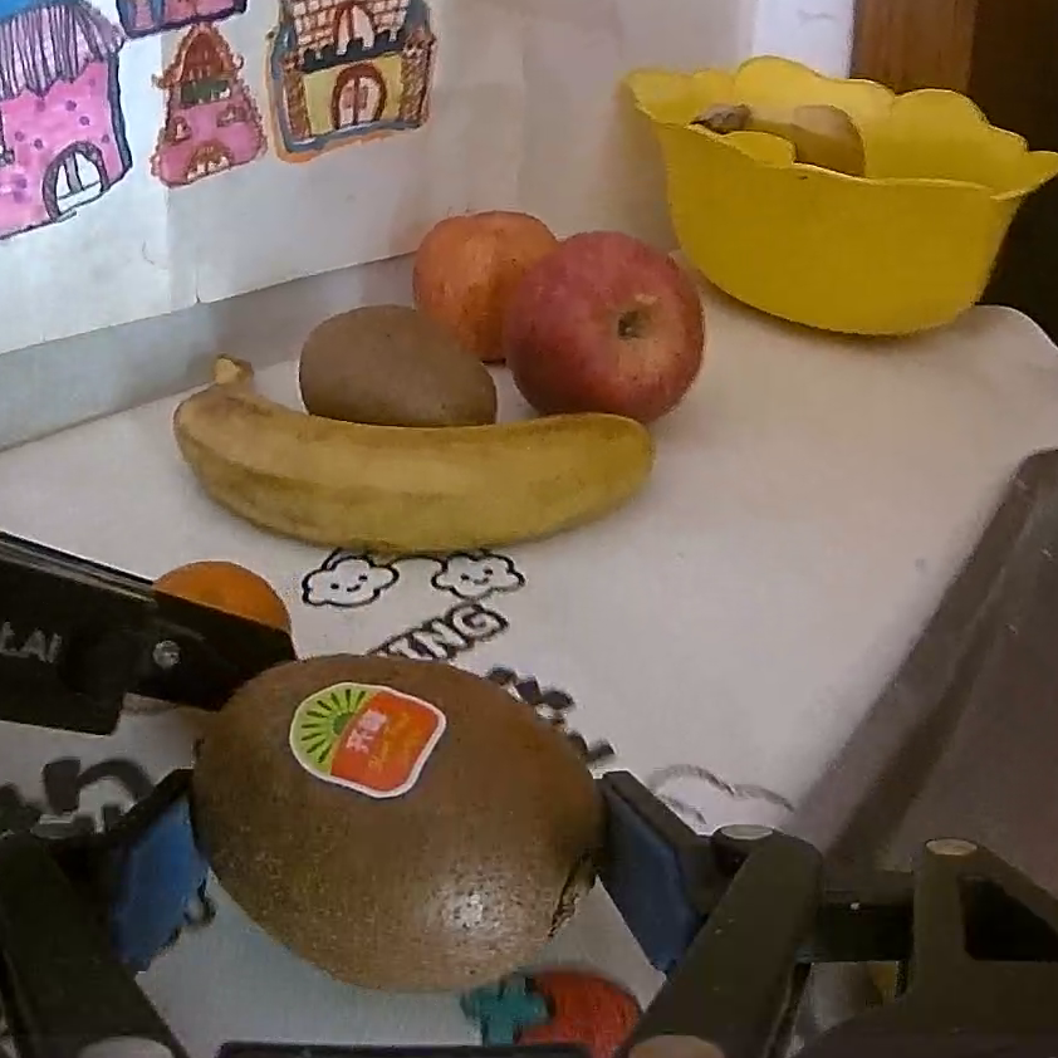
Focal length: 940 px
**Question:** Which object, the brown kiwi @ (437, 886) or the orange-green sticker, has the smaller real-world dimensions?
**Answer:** orange-green sticker

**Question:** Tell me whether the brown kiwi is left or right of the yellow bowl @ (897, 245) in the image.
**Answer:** left

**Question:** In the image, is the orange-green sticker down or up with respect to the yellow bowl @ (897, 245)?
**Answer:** down

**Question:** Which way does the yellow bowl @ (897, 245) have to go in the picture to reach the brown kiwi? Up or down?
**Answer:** down

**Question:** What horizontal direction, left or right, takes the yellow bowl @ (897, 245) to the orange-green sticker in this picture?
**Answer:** left

